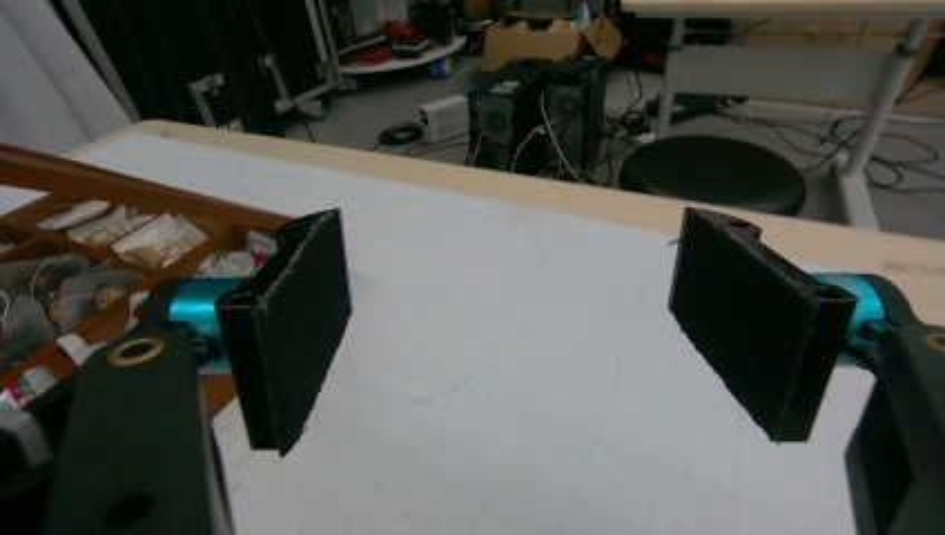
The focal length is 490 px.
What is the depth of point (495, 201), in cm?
41.3
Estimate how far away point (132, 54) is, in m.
1.603
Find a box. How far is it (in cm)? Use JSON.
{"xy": [522, 36], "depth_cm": 235.0}
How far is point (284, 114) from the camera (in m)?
2.387
